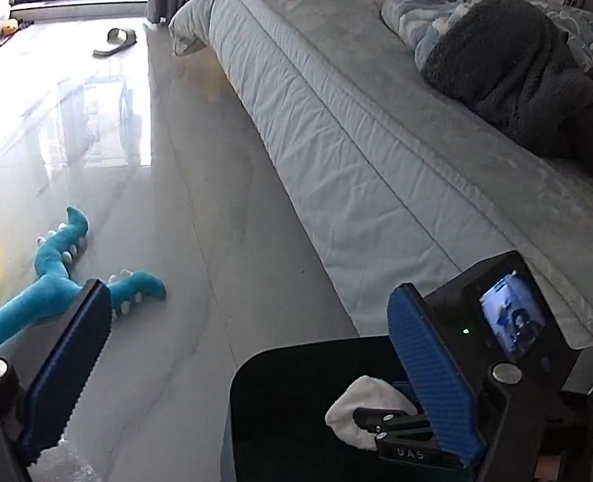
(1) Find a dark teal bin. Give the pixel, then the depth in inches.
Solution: (286, 472), 21 inches
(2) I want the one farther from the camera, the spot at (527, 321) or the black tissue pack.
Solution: I'd need a view that shows the black tissue pack, and this one doesn't.
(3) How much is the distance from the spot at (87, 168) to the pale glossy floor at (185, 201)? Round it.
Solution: 11 inches
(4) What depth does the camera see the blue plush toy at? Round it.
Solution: 25 inches
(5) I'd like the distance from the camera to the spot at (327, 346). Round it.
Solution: 17 inches
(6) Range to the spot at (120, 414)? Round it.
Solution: 22 inches
